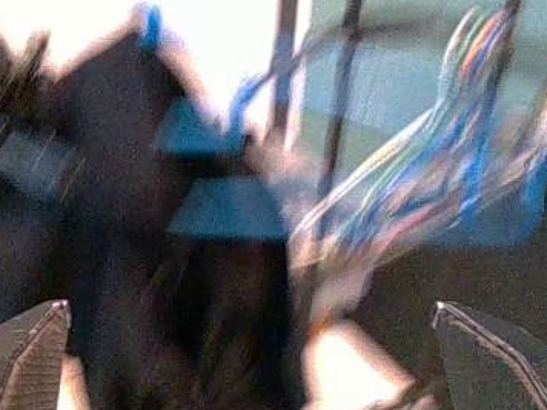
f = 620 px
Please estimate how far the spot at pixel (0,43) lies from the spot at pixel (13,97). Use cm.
2.8cm
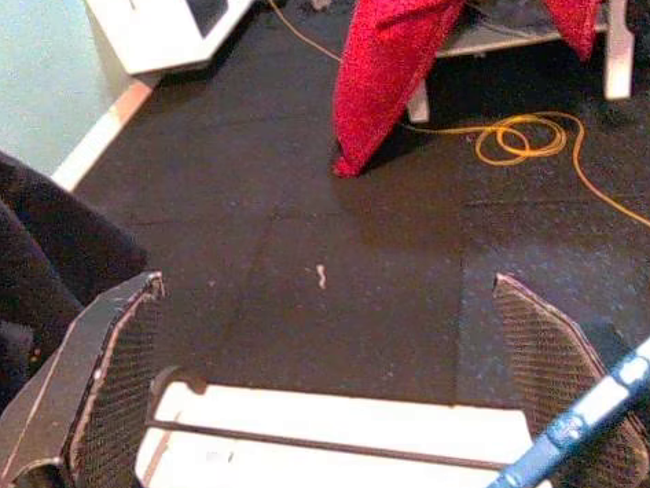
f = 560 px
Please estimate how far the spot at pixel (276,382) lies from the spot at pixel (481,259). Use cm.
44.1cm
